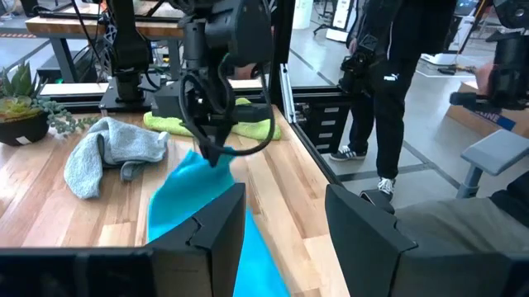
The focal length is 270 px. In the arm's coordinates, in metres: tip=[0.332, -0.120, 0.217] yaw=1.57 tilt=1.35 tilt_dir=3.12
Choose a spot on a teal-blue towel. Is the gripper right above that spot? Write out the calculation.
Teal-blue towel: pixel (197, 182)
Going straight down, the gripper lands: below the picture
Error right in the picture ≈ -0.101 m
Error up in the picture ≈ 0.234 m
Picture right, in the arm's axes = (cos(yaw), sin(yaw)) = (cos(1.57), sin(1.57)) = (0.001, 1.000)
Picture up, in the arm's axes = (-sin(yaw), cos(yaw)) = (-1.000, 0.001)
Move = error right × picture right + error up × picture up = -0.101 × (0.001, 1.000) + 0.234 × (-1.000, 0.001) = (-0.234, -0.101) m
Goal = tip + move = (0.332, -0.120) + (-0.234, -0.101) = (0.098, -0.221) m
Distance to move = √((-0.234)² + (-0.101)²) = 0.255 m
Lined up (within 0.02 m)? 0.255 ≥ 0.02, so no
